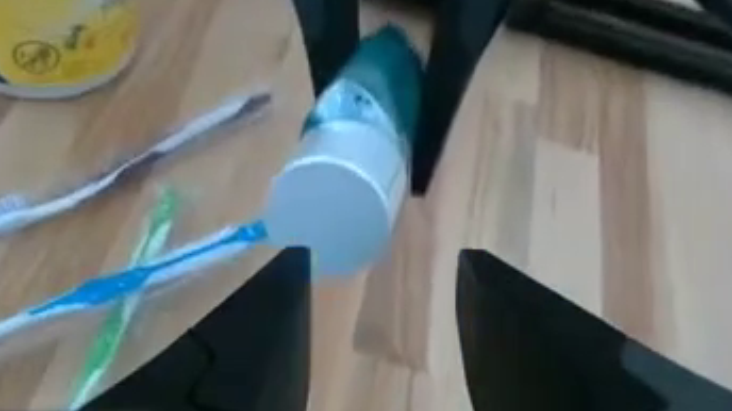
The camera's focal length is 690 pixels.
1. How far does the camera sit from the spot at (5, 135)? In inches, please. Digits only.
14.6
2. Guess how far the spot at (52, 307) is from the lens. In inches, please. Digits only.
11.8
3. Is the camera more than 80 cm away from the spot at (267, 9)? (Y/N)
N
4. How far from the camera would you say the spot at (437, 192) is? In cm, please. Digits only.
41.8
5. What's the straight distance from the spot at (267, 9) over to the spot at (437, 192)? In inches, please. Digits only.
7.3
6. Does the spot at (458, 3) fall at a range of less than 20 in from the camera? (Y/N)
Y
